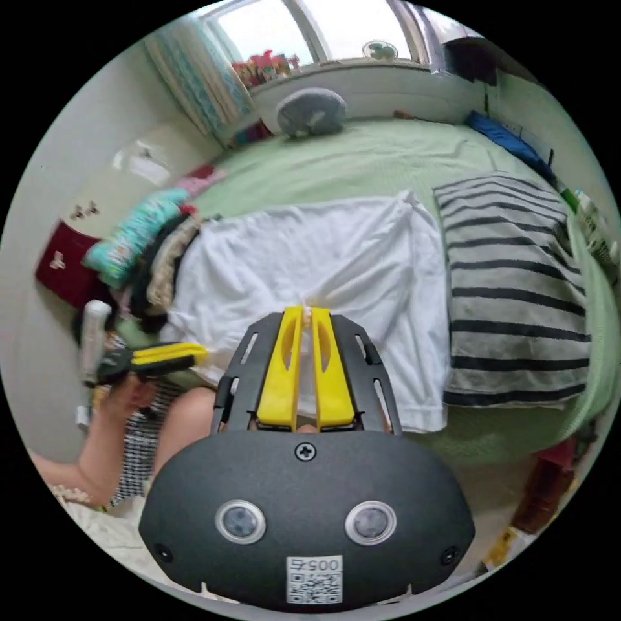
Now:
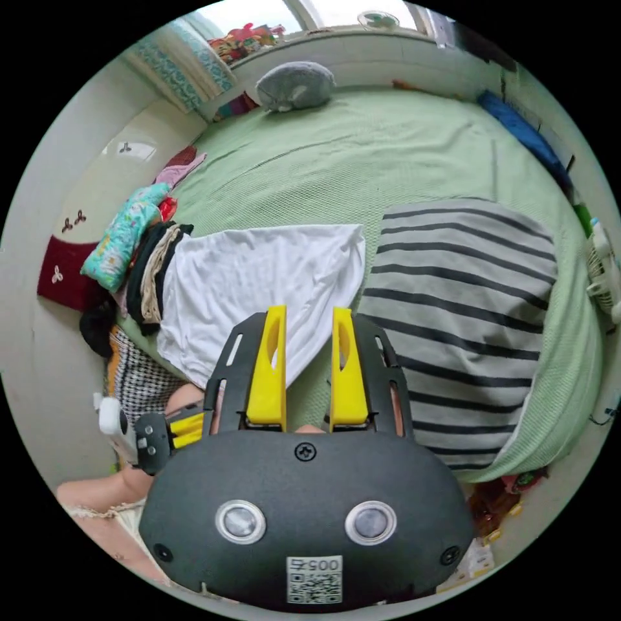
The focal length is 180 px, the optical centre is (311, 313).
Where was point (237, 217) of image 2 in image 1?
[276, 202]
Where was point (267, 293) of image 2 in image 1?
[327, 257]
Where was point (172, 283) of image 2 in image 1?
[195, 262]
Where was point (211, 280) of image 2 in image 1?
[248, 255]
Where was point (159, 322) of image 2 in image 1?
[169, 311]
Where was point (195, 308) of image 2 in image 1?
[224, 284]
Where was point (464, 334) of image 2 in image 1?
[538, 243]
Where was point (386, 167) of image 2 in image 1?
[415, 165]
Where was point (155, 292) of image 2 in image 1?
[169, 276]
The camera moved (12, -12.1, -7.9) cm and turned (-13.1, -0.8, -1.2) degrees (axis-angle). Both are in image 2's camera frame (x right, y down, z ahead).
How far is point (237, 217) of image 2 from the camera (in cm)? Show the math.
In image 1: (276, 202)
Lens distortion: too large to triangulate
Estimated depth ≈ 42.2 cm
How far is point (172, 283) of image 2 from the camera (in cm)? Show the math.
In image 1: (195, 262)
Lens distortion: too large to triangulate
Estimated depth ≈ 41.7 cm
